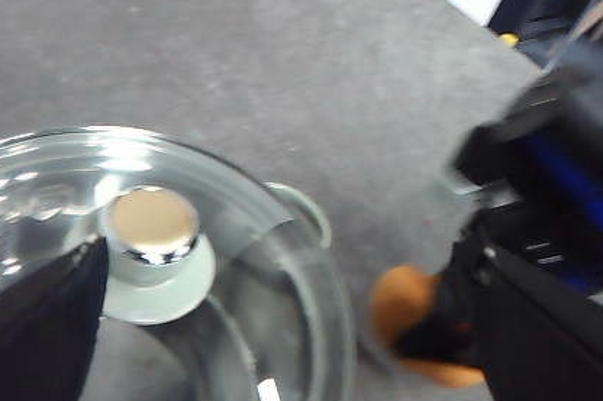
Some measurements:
| required end effector move to reach the lid at (221, 368) | Left by 4.0 cm; down by 22.9 cm; forward by 23.2 cm. |
